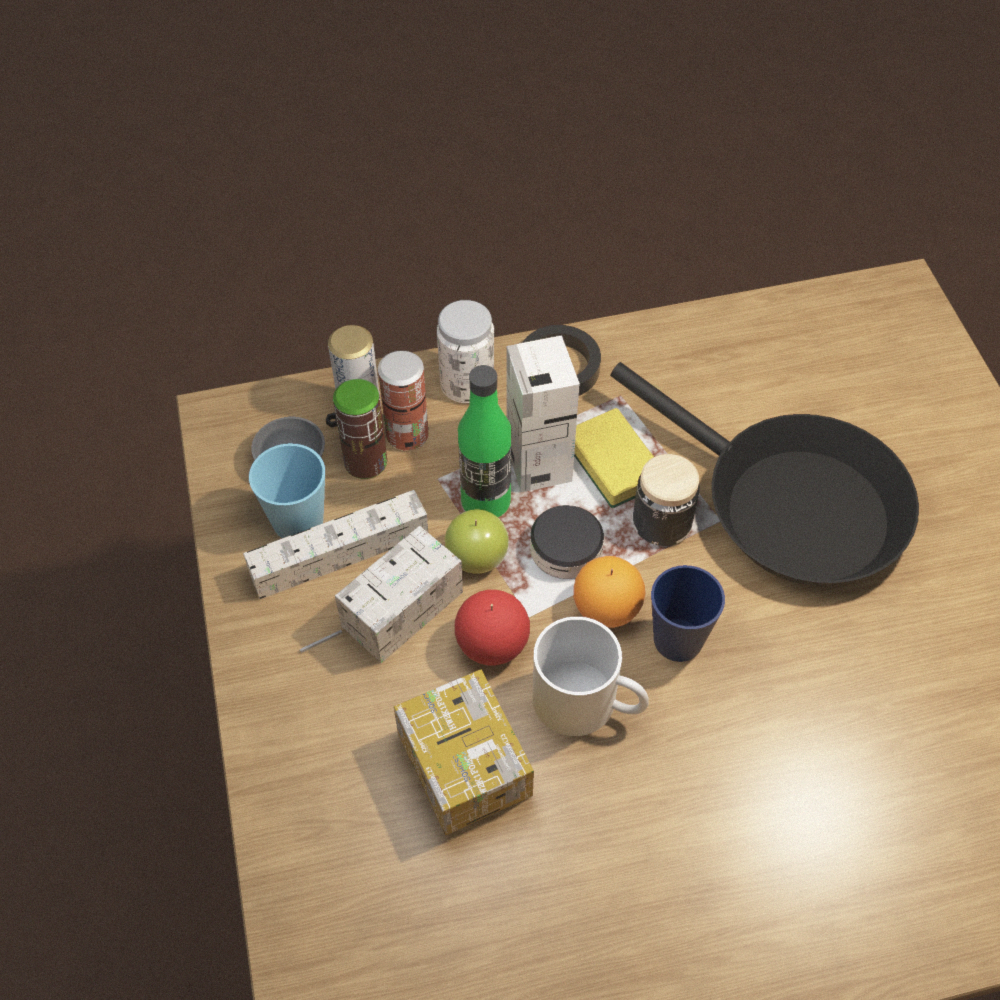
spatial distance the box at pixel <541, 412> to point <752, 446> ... 0.29 metres
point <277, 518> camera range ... 1.49 metres
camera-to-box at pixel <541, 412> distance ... 1.46 metres
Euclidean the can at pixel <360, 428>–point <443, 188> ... 1.74 metres
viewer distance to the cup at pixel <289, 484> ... 1.55 metres
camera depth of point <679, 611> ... 1.47 metres
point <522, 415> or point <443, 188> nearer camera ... Point <522, 415>
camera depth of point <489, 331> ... 1.58 metres
